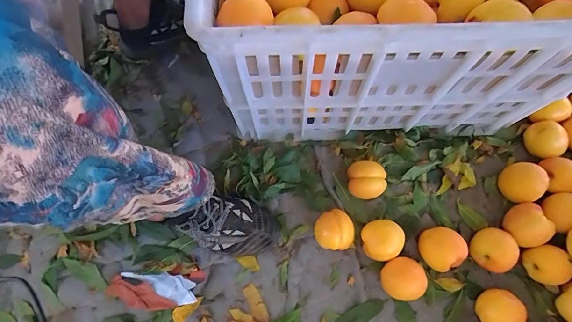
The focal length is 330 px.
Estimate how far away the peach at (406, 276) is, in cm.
50.2
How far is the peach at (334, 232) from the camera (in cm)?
52.4
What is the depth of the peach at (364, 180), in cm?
54.0
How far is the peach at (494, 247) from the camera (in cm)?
50.7
